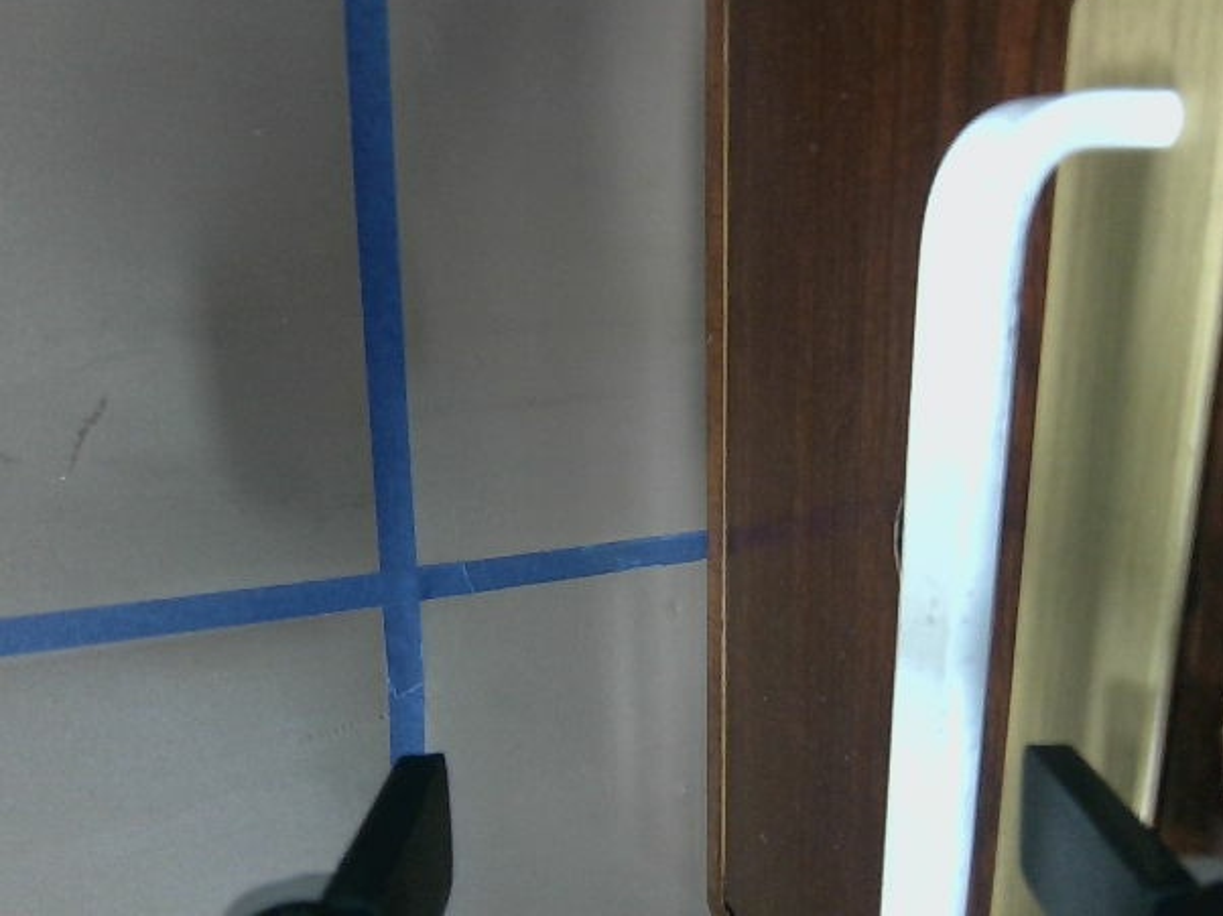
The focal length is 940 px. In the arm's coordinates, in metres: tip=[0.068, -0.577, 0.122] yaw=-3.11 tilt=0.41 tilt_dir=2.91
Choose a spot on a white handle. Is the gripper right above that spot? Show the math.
White handle: at (968, 449)
Where the gripper would land: (527, 543)
Error right in the image: about 0.022 m
Error up in the image: about 0.060 m
Image right, in the arm's axes = (cos(yaw), sin(yaw)) = (cos(-3.11), sin(-3.11)) = (-1.000, -0.032)
Image up, in the arm's axes = (-sin(yaw), cos(yaw)) = (0.032, -1.000)
Move = error right * image right + error up * image up = 0.022 * (-1.000, -0.032) + 0.060 * (0.032, -1.000) = (-0.020, -0.061) m
New position = tip + move = (0.068, -0.577) + (-0.020, -0.061) = (0.048, -0.638) m
Distance to move = sqrt((-0.020)^2 + (-0.061)^2) = 0.064 m
Lined up (within 0.02 m)? 0.064 >= 0.02, so no
